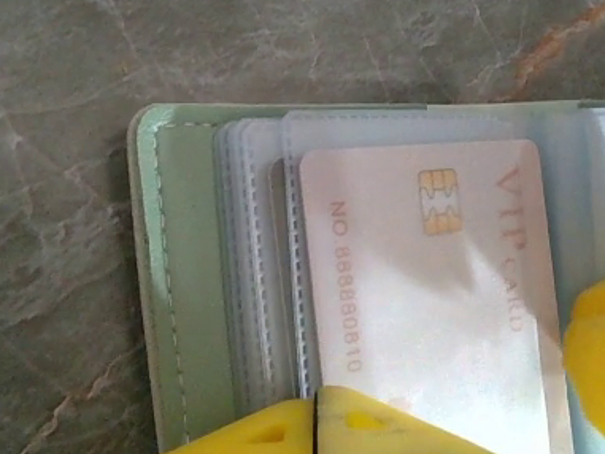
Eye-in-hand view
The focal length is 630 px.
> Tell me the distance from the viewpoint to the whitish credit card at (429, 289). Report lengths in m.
0.106 m
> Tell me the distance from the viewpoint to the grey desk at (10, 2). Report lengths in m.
0.092 m
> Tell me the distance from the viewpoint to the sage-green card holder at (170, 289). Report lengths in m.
0.096 m
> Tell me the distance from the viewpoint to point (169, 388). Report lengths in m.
0.096 m
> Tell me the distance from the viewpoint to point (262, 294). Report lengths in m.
0.096 m
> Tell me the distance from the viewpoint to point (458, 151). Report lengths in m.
0.111 m
